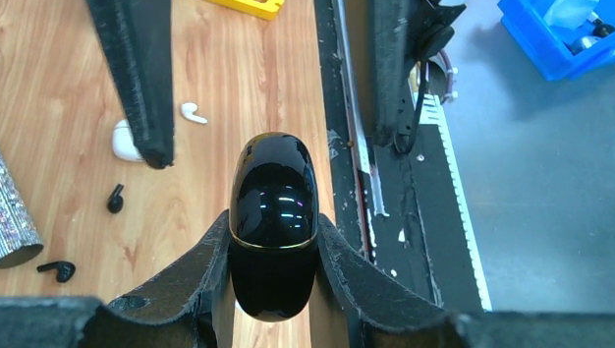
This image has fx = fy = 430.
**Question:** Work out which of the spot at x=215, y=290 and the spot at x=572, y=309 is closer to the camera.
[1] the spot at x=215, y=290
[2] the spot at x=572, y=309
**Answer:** 1

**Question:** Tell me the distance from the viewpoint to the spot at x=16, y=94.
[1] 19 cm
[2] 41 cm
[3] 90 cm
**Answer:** 2

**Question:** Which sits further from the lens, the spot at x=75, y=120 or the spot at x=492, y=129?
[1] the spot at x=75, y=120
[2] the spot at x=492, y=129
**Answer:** 2

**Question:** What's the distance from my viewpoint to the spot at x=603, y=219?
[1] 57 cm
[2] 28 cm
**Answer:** 1

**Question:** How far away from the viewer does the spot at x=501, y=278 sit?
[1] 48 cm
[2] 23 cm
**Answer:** 1

